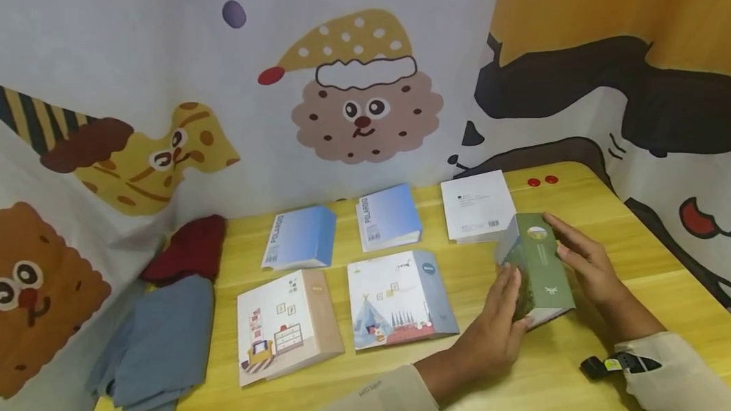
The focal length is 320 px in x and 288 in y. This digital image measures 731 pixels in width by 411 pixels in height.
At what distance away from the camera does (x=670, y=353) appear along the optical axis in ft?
1.201

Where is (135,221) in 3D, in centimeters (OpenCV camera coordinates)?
(-41.5, 3.2, 62.3)

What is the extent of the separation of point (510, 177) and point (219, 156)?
2.084 ft

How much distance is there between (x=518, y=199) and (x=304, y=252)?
49.4cm

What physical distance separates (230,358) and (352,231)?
1.085ft

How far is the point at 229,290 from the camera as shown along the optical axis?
25.20 inches

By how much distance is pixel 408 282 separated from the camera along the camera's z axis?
568 millimetres

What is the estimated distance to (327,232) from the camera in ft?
2.285

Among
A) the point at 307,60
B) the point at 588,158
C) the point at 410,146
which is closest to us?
the point at 307,60

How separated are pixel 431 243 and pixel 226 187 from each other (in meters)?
0.431

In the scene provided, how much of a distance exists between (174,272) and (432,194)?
0.573 metres

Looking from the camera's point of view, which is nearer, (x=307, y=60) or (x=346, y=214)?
(x=307, y=60)

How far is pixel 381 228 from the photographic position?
0.665 meters

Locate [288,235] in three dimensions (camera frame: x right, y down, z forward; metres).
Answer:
(-0.159, 0.070, 0.691)

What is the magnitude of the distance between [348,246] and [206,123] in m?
0.354

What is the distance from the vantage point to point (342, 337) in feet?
1.767

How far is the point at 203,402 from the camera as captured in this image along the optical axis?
49.9cm

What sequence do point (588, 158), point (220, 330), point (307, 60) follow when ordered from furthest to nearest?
point (588, 158) → point (220, 330) → point (307, 60)

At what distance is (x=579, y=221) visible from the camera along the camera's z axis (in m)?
0.648

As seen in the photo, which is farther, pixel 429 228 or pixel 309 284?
pixel 429 228

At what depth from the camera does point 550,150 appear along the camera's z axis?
0.731 meters

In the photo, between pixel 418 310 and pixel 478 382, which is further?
pixel 418 310

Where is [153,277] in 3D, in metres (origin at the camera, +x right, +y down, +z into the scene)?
(-0.409, 0.155, 0.659)
